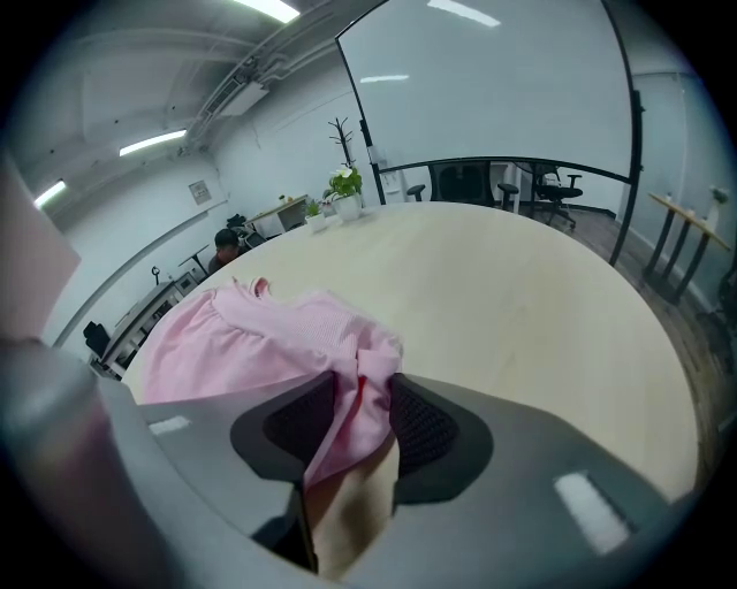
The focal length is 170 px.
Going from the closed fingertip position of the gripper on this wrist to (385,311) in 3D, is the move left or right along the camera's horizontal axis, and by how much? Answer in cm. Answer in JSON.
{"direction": "right", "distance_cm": 2.7}

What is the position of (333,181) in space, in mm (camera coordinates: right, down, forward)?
(-85, -293, 422)

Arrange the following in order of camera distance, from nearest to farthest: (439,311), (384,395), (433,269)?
1. (384,395)
2. (439,311)
3. (433,269)

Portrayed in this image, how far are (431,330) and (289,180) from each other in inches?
151.23

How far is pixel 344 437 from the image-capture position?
0.086 meters

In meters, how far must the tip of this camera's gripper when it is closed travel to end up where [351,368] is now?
0.002

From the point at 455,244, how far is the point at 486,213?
168 mm

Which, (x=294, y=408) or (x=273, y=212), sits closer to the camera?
(x=294, y=408)

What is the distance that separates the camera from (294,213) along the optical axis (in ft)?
11.111

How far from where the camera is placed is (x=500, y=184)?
793 millimetres

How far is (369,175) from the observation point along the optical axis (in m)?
2.458

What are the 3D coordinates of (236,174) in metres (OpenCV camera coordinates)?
(-3.037, -2.731, 3.114)

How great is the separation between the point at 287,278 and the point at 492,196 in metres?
1.412

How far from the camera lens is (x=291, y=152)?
254.7 centimetres

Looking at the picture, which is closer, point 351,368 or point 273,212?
point 351,368

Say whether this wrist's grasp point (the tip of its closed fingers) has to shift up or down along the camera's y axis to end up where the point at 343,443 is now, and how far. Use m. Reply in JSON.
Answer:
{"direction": "down", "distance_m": 0.039}

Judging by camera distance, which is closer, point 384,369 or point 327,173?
point 384,369

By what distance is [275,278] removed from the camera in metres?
0.302

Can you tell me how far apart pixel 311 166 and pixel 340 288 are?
132.96 inches

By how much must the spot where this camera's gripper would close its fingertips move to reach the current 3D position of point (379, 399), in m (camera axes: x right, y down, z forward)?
(0.016, 0.017, -0.007)

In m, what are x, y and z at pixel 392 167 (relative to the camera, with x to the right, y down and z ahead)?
(0.149, -0.675, 0.842)

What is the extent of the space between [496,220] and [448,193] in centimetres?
111.2

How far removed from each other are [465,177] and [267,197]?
152.68 inches

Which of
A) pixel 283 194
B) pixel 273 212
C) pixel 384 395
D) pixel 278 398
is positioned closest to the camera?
pixel 278 398

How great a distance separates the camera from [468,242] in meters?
0.234

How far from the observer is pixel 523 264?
16.6 centimetres

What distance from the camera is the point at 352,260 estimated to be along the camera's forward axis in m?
0.274
